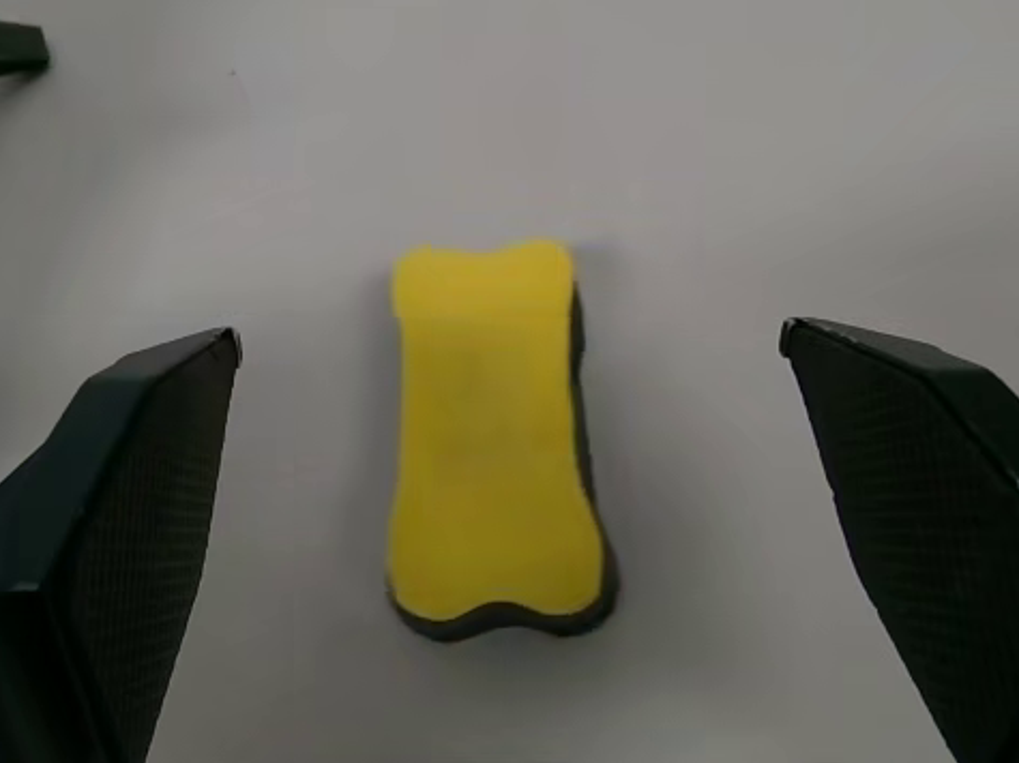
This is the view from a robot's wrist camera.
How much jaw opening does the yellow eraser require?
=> 0.033 m
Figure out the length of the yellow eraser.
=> 0.069 m
